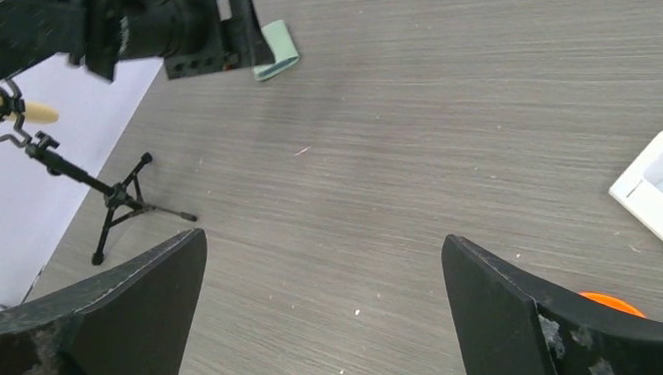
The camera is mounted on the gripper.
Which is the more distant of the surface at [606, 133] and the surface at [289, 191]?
The surface at [289, 191].
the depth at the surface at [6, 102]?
52 centimeters.
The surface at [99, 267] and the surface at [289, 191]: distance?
35 centimeters.
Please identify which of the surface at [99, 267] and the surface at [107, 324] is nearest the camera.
The surface at [107, 324].
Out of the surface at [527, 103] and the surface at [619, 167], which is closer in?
The surface at [619, 167].
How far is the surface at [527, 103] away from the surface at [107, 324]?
50 centimeters.
